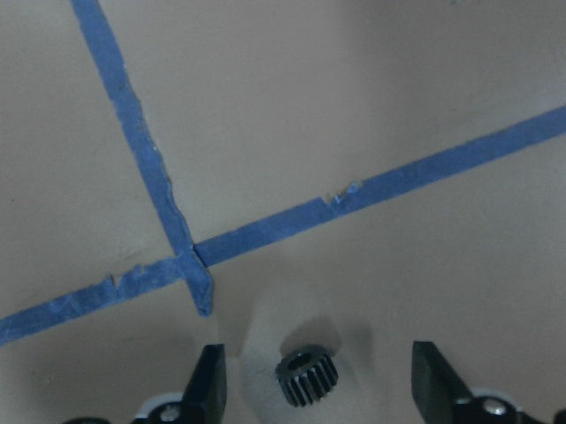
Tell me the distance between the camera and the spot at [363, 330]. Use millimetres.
162
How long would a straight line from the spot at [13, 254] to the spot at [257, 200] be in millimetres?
95
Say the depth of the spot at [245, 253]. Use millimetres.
157
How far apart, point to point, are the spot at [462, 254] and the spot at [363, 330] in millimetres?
49
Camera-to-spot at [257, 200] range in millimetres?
155
